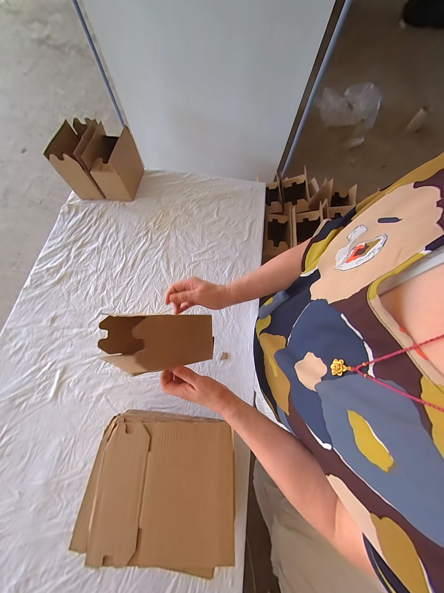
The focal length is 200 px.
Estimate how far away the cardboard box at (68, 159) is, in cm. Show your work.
Endpoints: (87, 119), (87, 200)
Actual span ~ 32.7 cm
Apparent span = 200 - 119 = 81 px
Distance from the camera = focal length * actual span / apparent span = 200 * 32.7 / 81 = 80.7 cm
